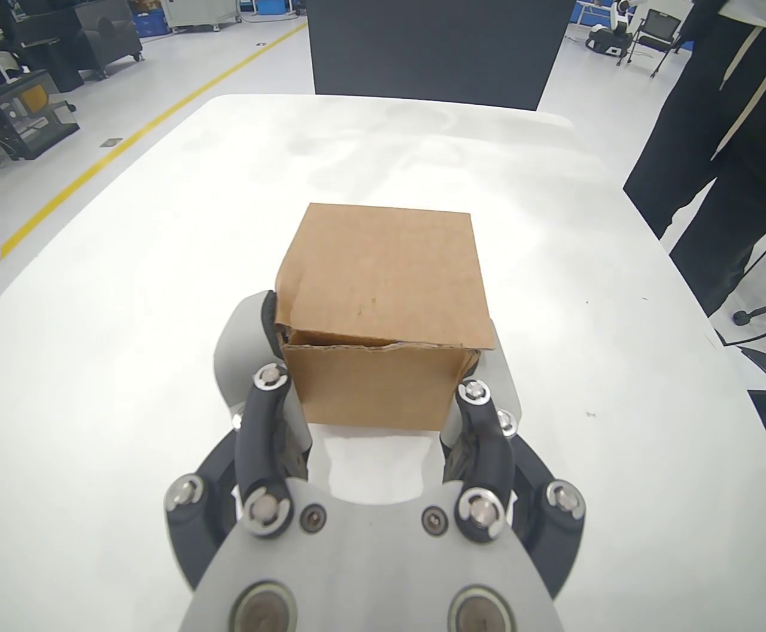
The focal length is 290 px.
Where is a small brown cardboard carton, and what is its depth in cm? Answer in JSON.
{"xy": [384, 321], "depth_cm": 10.1}
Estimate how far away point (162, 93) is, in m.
2.390
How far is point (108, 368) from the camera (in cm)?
18.5
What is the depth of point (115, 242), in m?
0.256
